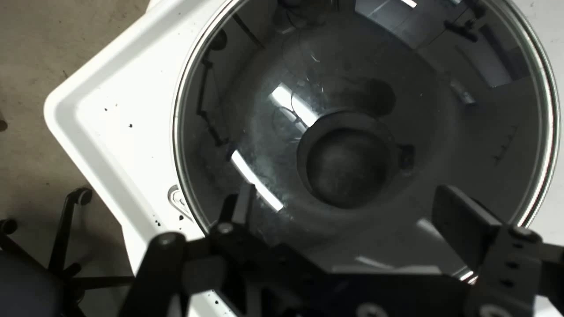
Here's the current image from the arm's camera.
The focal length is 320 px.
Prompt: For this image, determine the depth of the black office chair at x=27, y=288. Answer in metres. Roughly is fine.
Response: 0.93

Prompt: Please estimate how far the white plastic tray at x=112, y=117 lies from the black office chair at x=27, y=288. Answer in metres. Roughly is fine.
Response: 0.89

